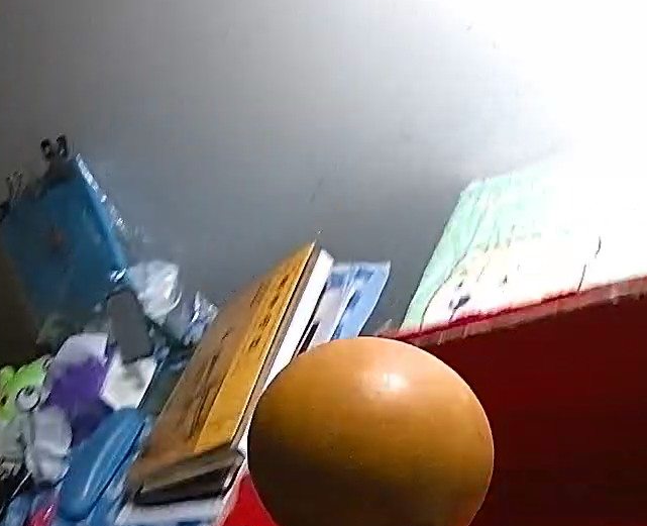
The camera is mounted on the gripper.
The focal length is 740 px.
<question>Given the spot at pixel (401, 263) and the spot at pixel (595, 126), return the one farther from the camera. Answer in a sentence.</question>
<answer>The spot at pixel (401, 263) is the more distant one.</answer>
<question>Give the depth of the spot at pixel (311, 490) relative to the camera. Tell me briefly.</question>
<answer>About 14.3 cm.</answer>
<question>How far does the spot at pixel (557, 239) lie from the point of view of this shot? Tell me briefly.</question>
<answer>61.4 cm or so.</answer>
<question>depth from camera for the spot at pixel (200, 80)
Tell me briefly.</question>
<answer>82.8 cm, roughly.</answer>
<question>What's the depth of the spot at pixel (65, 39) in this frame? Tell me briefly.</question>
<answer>Estimated at 85.5 cm.</answer>
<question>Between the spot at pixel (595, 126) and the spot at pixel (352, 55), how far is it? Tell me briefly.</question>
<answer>Close to 24.7 cm.</answer>
